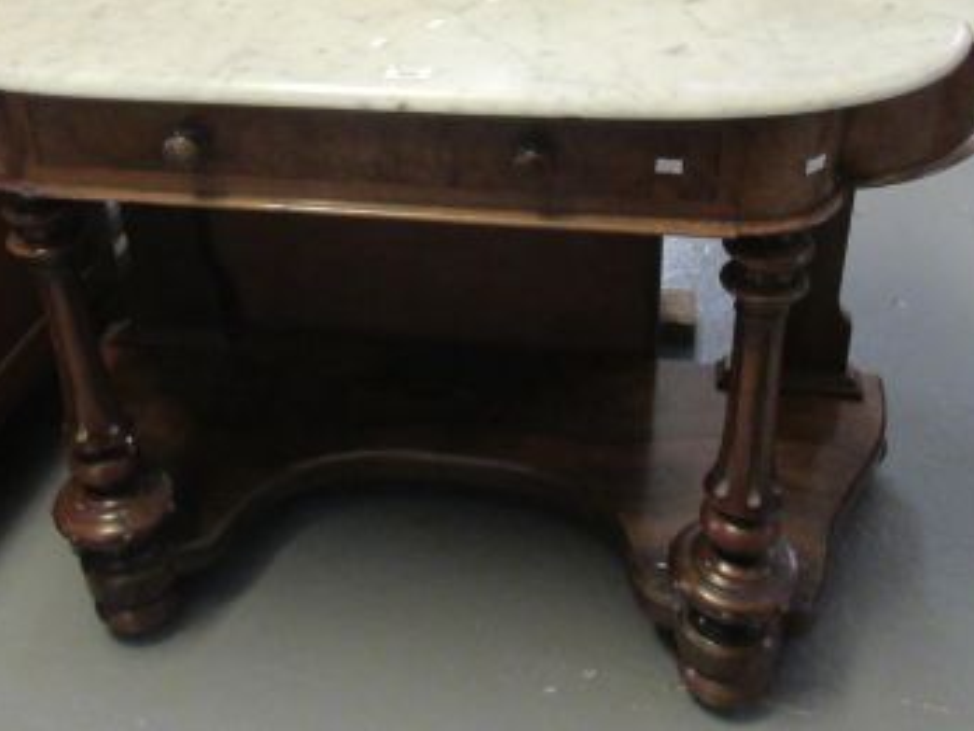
<question>Is the distance from the camera to the white marble surface at <460, 1> smaller than the distance from the camera to the serpentine base platform? Answer in JSON.</question>
<answer>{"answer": true}</answer>
<question>Which one is more distant from the lens: point <950, 499> or the drawer? Answer in JSON.</question>
<answer>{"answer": "point <950, 499>"}</answer>
<question>Using depth, how far is the serpentine base platform at <471, 441> from the drawer at <429, 161> in m? Answer in JSON.</question>
<answer>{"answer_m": 0.65}</answer>
